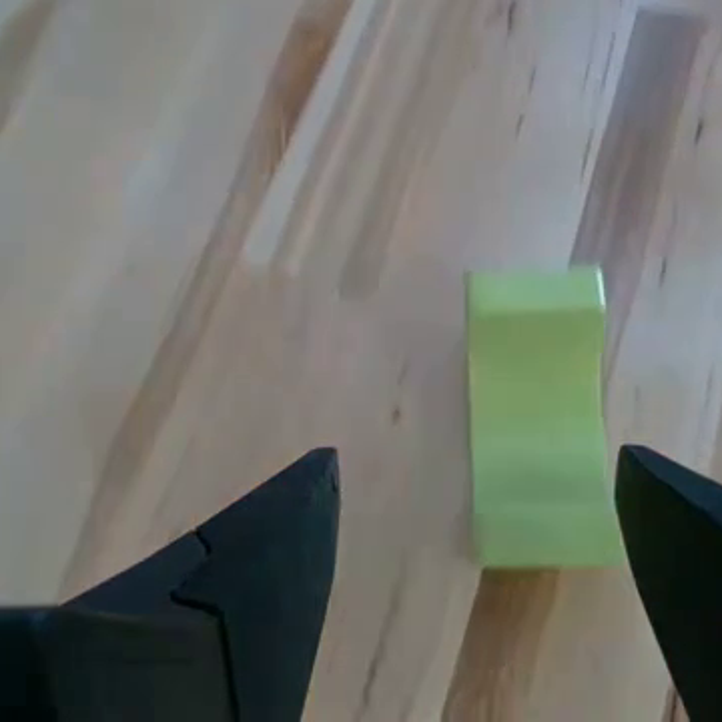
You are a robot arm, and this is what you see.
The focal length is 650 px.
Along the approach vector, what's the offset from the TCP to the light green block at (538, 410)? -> ~3 cm
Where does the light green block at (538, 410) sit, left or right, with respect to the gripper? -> right
